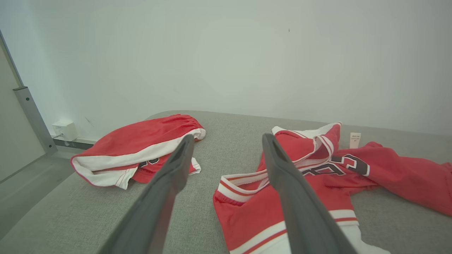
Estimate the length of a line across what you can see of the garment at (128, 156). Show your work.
Actual span ≈ 21.6 cm
Opposite edges: (90, 183), (190, 116)
Apparent span = √((190 − 90)² + (183 − 116)²) = 120 px
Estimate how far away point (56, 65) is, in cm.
68.9
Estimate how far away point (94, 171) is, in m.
0.247
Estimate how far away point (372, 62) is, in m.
0.541
